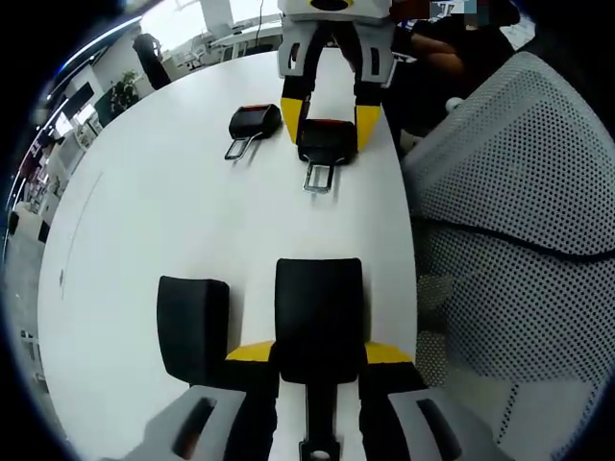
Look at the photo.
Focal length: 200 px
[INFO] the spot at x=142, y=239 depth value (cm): 15.9
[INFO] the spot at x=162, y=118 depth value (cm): 26.1
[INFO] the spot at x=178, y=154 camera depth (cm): 20.3
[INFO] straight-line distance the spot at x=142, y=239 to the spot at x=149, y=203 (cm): 4.8
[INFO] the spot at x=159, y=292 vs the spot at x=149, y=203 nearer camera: spot at x=159, y=292
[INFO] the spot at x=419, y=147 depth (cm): 16.5
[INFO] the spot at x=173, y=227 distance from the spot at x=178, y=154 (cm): 11.7
